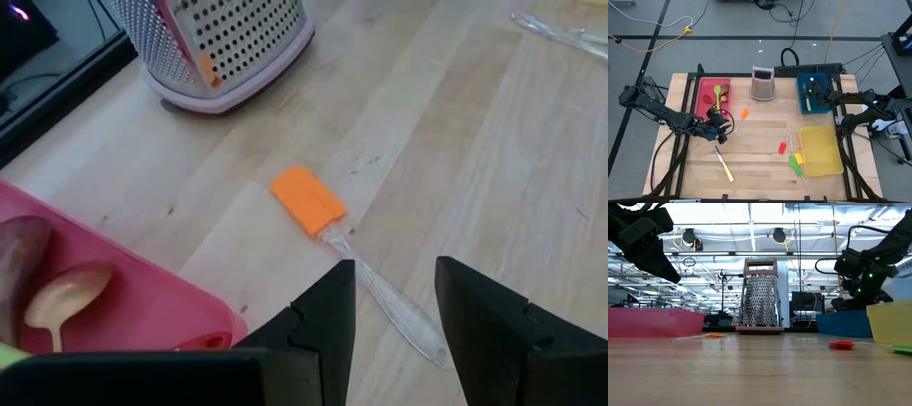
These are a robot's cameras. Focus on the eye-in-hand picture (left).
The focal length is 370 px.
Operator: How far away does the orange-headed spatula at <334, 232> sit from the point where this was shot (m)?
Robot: 0.258 metres
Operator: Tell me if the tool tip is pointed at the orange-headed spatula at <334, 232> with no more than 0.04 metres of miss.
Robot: no
